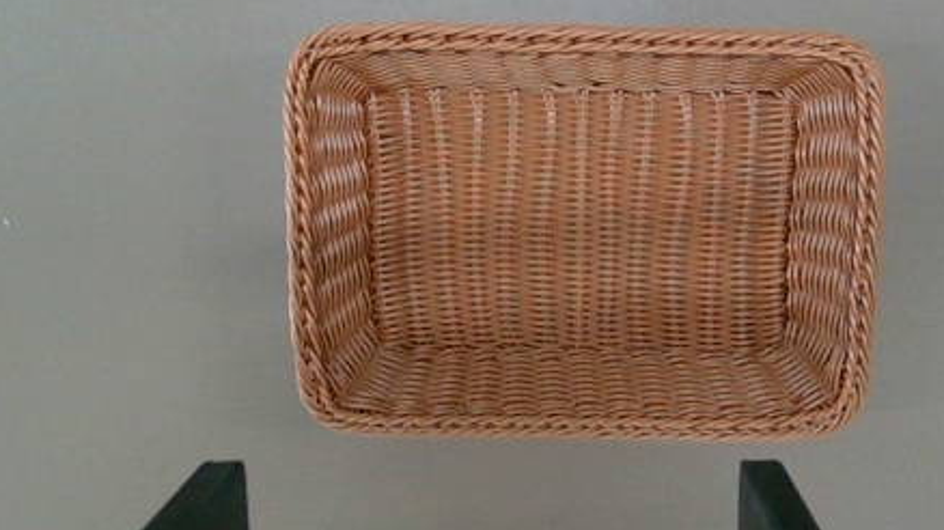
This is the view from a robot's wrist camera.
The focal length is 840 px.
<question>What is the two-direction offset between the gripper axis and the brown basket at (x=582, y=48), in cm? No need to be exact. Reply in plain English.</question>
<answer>Move 3 centimetres right and 10 centimetres up.</answer>
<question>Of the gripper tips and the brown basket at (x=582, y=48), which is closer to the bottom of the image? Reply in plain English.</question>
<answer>The gripper tips are nearer the bottom of the image than the brown basket at (x=582, y=48).</answer>
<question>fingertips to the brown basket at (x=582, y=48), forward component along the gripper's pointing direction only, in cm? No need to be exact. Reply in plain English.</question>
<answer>32 centimetres in the pointing direction.</answer>
